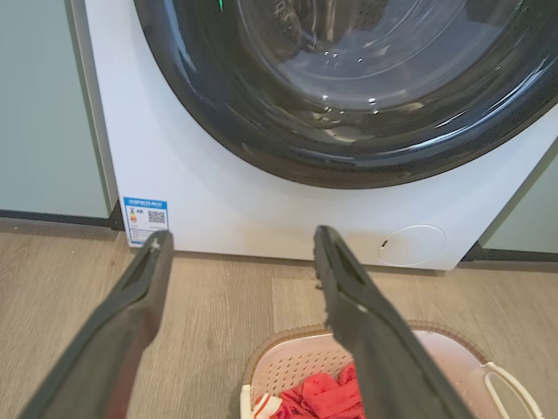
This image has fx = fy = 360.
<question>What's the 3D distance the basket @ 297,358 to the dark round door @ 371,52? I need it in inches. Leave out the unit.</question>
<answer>14.8</answer>
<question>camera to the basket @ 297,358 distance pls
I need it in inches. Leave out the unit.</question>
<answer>17.8</answer>
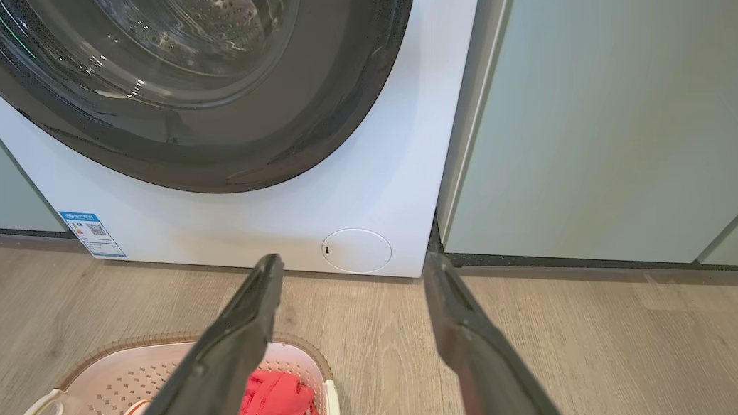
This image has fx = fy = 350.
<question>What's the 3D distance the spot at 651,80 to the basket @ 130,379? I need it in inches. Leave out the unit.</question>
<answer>26.7</answer>
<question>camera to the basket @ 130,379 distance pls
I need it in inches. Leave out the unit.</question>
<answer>15.6</answer>
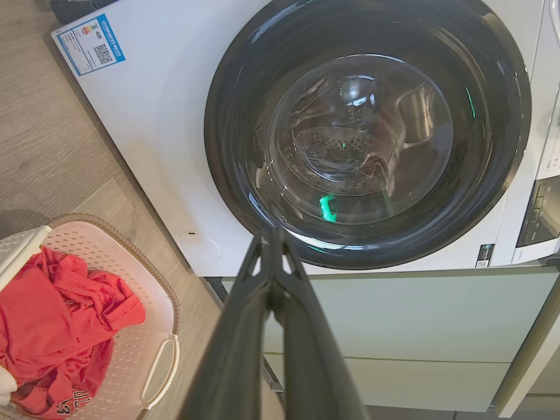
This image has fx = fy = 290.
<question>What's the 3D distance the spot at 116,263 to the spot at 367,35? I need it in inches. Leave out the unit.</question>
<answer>19.4</answer>
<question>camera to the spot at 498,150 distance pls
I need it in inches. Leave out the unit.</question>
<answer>14.9</answer>
